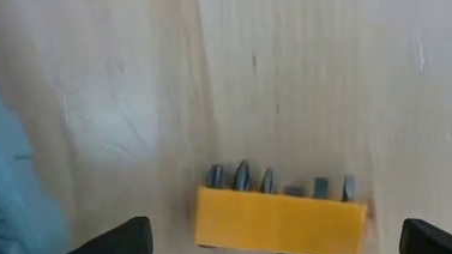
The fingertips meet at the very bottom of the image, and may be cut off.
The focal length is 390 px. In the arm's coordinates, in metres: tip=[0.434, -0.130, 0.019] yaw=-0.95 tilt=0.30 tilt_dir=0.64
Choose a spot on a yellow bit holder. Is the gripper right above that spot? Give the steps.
Yellow bit holder: pixel (279, 221)
Where the gripper would land: (286, 236)
Error right in the picture ≈ -0.002 m
Error up in the picture ≈ 0.004 m
Picture right, in the arm's axes = (cos(yaw), sin(yaw)) = (cos(-0.95), sin(-0.95)) = (0.582, -0.813)
Picture up, in the arm's axes = (-sin(yaw), cos(yaw)) = (0.813, 0.582)
Move = error right · picture right + error up · picture up = -0.002 · (0.582, -0.813) + 0.004 · (0.813, 0.582) = (0.002, 0.004) m
Goal = tip + move = (0.434, -0.130) + (0.002, 0.004) = (0.436, -0.126) m
Length of the move = √(0.002² + 0.004²) = 0.004 m
Lined up (within 0.02 m)? 0.004 < 0.02, so yes
